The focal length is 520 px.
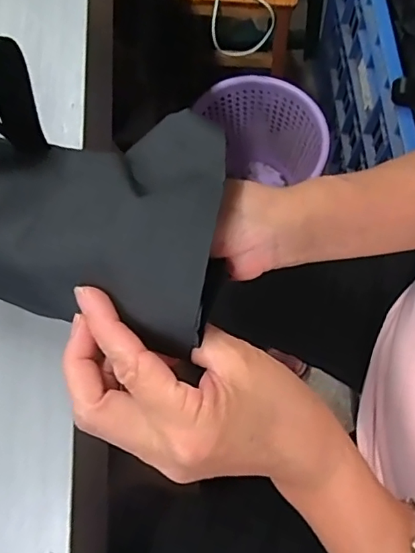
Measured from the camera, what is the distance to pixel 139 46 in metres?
0.91

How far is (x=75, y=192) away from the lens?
0.913 feet

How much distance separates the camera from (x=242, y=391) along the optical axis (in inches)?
10.20

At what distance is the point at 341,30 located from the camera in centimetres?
103.5

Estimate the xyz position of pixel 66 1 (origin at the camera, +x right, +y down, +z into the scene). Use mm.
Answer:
(-139, -274, 508)

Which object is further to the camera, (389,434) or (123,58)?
(123,58)

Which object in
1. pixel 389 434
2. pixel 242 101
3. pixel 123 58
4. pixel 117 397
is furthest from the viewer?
pixel 242 101

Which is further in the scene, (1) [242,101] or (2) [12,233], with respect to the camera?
(1) [242,101]

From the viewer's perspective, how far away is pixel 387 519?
0.28 meters

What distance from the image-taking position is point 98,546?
1.700 feet

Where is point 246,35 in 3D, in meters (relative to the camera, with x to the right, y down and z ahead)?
(0.092, -0.568, 1.182)

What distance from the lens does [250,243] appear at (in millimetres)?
298

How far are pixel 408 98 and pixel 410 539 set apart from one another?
24.43 inches

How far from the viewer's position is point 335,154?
1.20 metres

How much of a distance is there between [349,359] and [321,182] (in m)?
0.28

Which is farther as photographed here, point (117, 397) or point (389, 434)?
point (389, 434)

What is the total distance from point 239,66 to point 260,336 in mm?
679

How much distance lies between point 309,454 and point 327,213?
0.14 m

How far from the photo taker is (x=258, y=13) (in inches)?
34.56

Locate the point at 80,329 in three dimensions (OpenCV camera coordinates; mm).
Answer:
(-62, 25, 266)

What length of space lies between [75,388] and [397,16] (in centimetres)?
85.5

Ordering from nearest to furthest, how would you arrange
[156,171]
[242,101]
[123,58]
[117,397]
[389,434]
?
[117,397], [156,171], [389,434], [123,58], [242,101]
